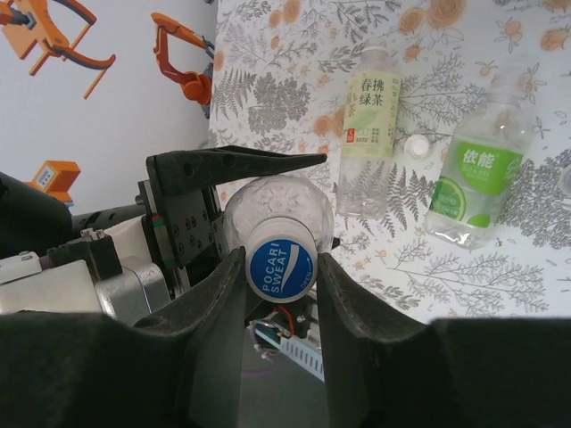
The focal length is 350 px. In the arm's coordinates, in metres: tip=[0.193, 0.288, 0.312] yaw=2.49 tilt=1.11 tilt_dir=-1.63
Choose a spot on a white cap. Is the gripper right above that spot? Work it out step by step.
White cap: at (280, 245)
Going straight down, the gripper lands at: (509, 226)
Gap right in the picture ≈ 0.011 m, ignoring height (the point only appears left of the landing spot because of the viewpoint)
Gap up in the picture ≈ 0.007 m, ignoring height (the point only appears below the landing spot because of the viewpoint)
Picture right, in the arm's axes = (cos(yaw), sin(yaw)) = (cos(2.49), sin(2.49)) = (-0.795, 0.606)
Picture up, in the arm's axes = (-sin(yaw), cos(yaw)) = (-0.606, -0.795)
Move = gap right × picture right + gap up × picture up = 0.011 × (-0.795, 0.606) + 0.007 × (-0.606, -0.795) = (-0.013, 0.001) m
Goal = tip + move = (0.193, 0.288) + (-0.013, 0.001) = (0.180, 0.289) m
Distance to move = √((-0.013)² + 0.001²) = 0.013 m
Lined up (within 0.02 m)? 0.013 < 0.02, so yes
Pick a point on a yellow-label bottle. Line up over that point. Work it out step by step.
Yellow-label bottle: at (371, 106)
Going straight down, the gripper lands at: (509, 226)
Gap right in the picture ≈ -0.126 m
Gap up in the picture ≈ 0.132 m
Picture right, in the arm's axes = (cos(yaw), sin(yaw)) = (cos(2.49), sin(2.49)) = (-0.795, 0.606)
Picture up, in the arm's axes = (-sin(yaw), cos(yaw)) = (-0.606, -0.795)
Move = gap right × picture right + gap up × picture up = -0.126 × (-0.795, 0.606) + 0.132 × (-0.606, -0.795) = (0.020, -0.181) m
Goal = tip + move = (0.193, 0.288) + (0.020, -0.181) = (0.213, 0.107) m
Distance to move = √(0.020² + (-0.181)²) = 0.182 m
Lined up already (within 0.02 m)? 0.182 ≥ 0.02, so no
